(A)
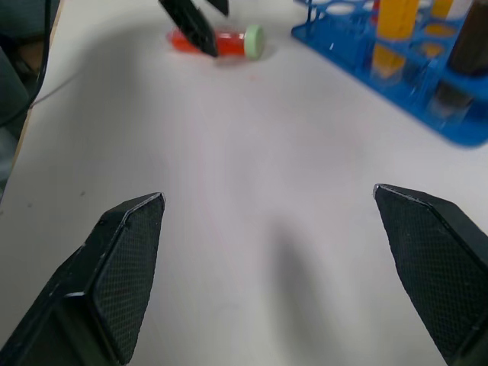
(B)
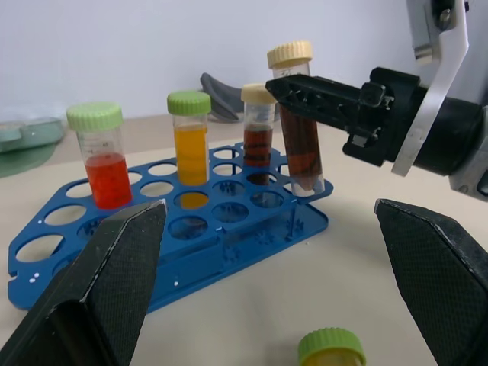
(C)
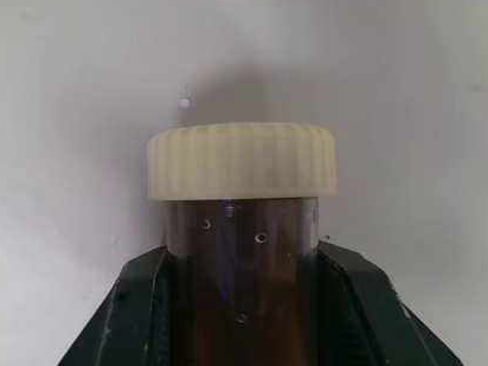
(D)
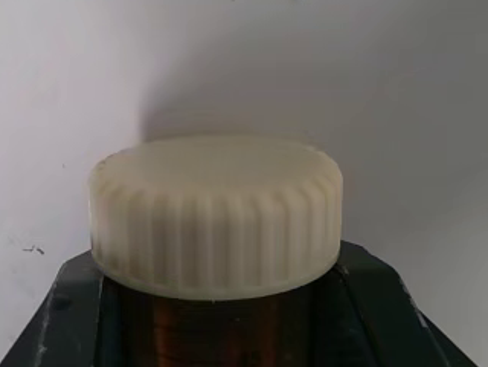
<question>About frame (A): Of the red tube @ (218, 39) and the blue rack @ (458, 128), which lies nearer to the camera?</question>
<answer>The blue rack, by the look of it.</answer>
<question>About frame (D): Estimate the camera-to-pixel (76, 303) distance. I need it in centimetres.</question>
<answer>7.0 centimeters.</answer>
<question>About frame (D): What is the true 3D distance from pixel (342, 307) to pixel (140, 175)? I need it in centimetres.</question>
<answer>Around 3.0 centimeters, point to point.</answer>
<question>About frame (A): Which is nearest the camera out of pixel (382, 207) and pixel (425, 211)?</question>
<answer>It's pixel (425, 211).</answer>
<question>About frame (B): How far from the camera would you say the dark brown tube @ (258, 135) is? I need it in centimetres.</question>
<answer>28.7 centimeters from the camera.</answer>
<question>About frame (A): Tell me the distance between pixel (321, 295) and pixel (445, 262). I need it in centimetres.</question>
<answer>Close to 9.8 centimeters.</answer>
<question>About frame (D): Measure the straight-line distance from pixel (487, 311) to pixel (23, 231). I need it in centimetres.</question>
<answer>That's roughly 7.5 centimeters.</answer>
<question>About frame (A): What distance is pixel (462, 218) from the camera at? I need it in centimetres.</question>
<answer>Around 6.9 centimeters.</answer>
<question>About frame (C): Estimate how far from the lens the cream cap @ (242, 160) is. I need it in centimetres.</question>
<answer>7.7 centimeters or so.</answer>
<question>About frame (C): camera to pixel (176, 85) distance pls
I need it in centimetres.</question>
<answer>The depth is 10.0 centimeters.</answer>
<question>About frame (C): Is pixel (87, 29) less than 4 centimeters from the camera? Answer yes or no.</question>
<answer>no</answer>
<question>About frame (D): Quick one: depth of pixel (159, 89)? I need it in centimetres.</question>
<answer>8.7 centimeters or so.</answer>
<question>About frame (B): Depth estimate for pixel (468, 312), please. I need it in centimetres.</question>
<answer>6.2 centimeters.</answer>
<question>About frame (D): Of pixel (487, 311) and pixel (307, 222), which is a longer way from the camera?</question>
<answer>Pixel (487, 311) sits farther back.</answer>
